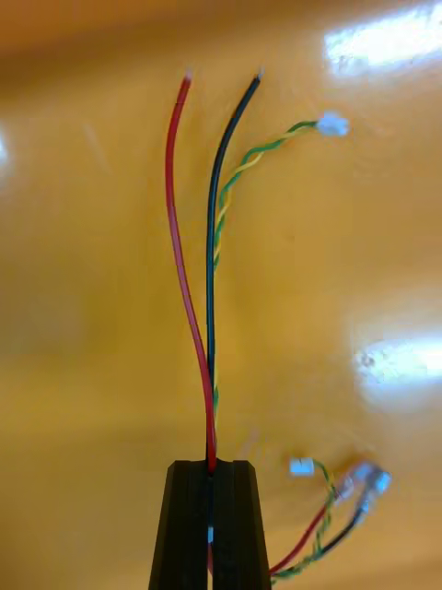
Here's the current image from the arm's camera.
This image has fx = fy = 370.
The spot at (103, 338) — depth (centimeters)?
The spot at (103, 338) sits 11.1 cm from the camera.

need distance the spot at (136, 277) to the spot at (103, 338)
Measure in centimeters.
The segment joining the spot at (136, 277) and the spot at (103, 338) has a length of 2.3 cm.

Nearer to camera: the spot at (88, 88), or the spot at (412, 385)?
Of the spot at (88, 88) and the spot at (412, 385), nearest the camera position is the spot at (88, 88).

Would you say the spot at (17, 84) sits under 4.9 cm away from the camera? Yes or no?
no

Quick one: depth of the spot at (136, 277) (centimeters)?
Looking through the camera, the spot at (136, 277) is about 10.5 cm away.

is the camera less than 5 cm away from the spot at (191, 152)
Yes or no?
no

4.9 cm: is the spot at (94, 229) farther than that from the camera? Yes or no?
yes

